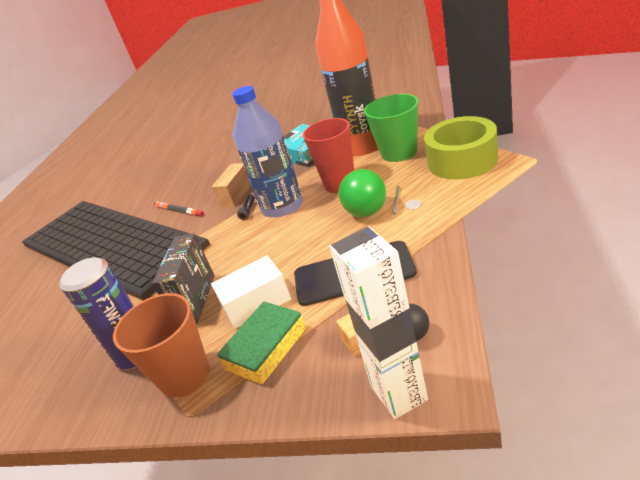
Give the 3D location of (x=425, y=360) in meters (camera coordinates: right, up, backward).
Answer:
(0.106, -0.121, -0.540)

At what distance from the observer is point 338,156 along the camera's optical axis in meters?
0.79

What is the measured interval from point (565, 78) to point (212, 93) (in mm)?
2336

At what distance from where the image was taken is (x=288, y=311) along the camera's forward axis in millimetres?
604

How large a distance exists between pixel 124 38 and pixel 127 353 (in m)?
4.72

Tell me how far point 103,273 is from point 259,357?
187mm

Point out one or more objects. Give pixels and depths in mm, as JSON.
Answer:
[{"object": "block", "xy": [231, 185], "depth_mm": 871}, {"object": "can", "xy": [98, 303], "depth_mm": 570}]

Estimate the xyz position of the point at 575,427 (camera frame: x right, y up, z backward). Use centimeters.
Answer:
(65.7, -48.2, -138.7)

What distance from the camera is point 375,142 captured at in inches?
35.68

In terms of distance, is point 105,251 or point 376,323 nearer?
point 376,323

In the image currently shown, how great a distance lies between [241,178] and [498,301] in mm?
1192

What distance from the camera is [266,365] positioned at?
56.3 cm

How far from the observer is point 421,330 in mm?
541

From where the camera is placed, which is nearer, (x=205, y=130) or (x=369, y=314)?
(x=369, y=314)

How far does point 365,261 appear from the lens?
0.40 m

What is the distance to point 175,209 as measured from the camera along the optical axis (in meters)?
0.91

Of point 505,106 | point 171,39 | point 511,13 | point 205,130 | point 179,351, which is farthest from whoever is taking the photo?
point 511,13

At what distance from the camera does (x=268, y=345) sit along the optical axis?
1.869 feet
